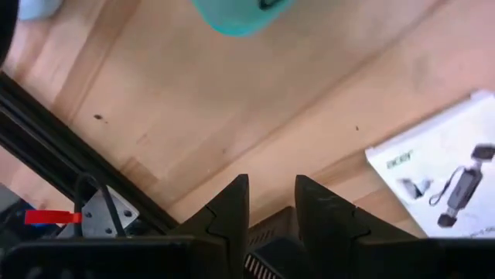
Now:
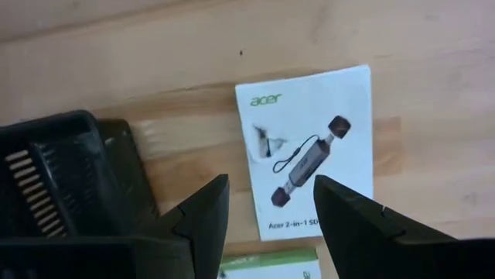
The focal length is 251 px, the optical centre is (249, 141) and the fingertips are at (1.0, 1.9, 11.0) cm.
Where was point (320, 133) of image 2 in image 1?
[465, 164]
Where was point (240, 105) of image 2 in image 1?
[379, 170]
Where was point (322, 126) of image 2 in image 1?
[464, 160]
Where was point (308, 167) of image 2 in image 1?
[464, 192]
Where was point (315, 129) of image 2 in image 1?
[458, 162]
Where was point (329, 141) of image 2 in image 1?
[478, 167]
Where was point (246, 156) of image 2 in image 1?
[400, 202]
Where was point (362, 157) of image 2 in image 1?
out of view
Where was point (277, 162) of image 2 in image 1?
[431, 197]
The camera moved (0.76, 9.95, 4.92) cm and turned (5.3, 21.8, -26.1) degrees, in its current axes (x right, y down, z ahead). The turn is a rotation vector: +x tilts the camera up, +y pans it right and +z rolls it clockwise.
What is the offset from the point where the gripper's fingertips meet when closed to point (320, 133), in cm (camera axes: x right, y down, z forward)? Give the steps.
Same point in image 1: (465, 164)
Lens distortion: small
With the camera's turn undone = (465, 164) rotated by (-5.3, -21.8, 26.1) degrees = (311, 239)
Parallax in y = 239 - 133 = 106 px
Pixels from centre = 239 - 141 = 98 px
Depth = (focal length * move down - pixels from centre * move ahead) / parallax = (251 * 9.95 - 98 * 4.92) / 106 = (2497.45 - 482.16) / 106 = 2015.29 / 106 = 19.0 cm
Right of the camera = (x - centre x) * depth / focal length = (320 - 249) * 19.0 / 251 = 5.4 cm
Down from the camera = (y - centre y) * depth / focal length = (133 - 141) * 19.0 / 251 = -0.6 cm
From the fingertips = (right, down, depth) - fingertips = (5.4, -0.6, 19.0) - (1.0, 1.9, 11.0) = (4.4, -2.5, 8.0) cm
Between the fingers? no
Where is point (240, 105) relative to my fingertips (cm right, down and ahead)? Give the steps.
Same point in image 1: (379, 170)
Lens distortion: small
With the camera's turn undone = (379, 170) rotated by (-5.3, -21.8, 26.1) degrees = (250, 219)
Parallax in y = 219 - 105 = 114 px
Pixels from centre = 219 - 141 = 78 px
Depth = (focal length * move down - pixels from centre * move ahead) / parallax = (251 * 9.95 - 78 * 4.92) / 114 = (2497.45 - 383.76) / 114 = 2113.69 / 114 = 18.5 cm
Right of the camera = (x - centre x) * depth / focal length = (240 - 249) * 18.5 / 251 = -0.7 cm
Down from the camera = (y - centre y) * depth / focal length = (105 - 141) * 18.5 / 251 = -2.7 cm
From the fingertips = (right, down, depth) - fingertips = (-0.7, -2.7, 18.5) - (1.0, 1.9, 11.0) = (-1.7, -4.6, 7.5) cm
Between the fingers? no
